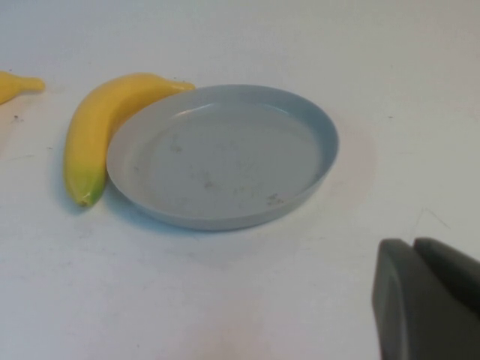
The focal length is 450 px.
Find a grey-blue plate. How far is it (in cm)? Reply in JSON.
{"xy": [226, 154], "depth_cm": 37.4}
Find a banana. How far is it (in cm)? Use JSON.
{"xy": [98, 127], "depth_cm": 36.9}
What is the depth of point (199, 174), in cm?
35.6
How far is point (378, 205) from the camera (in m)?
0.323
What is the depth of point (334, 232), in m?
0.305
